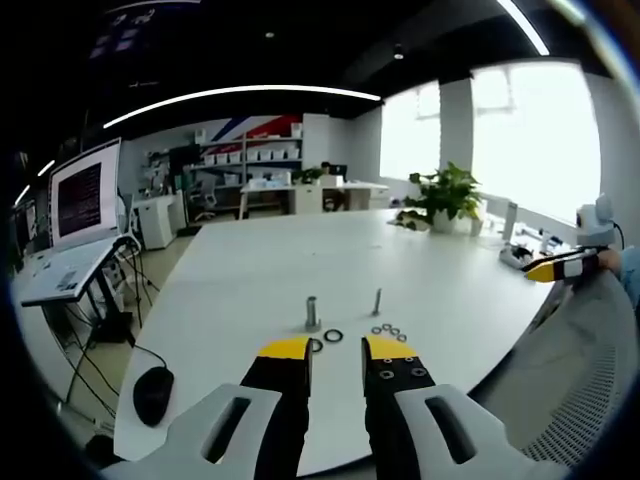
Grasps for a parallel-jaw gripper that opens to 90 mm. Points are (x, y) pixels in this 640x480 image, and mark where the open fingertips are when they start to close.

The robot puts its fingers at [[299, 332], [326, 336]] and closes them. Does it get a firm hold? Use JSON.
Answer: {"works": false, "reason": "misses"}

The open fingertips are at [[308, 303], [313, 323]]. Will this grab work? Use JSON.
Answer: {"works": true}

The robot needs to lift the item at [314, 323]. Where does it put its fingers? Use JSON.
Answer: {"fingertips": [[300, 310], [323, 314]]}

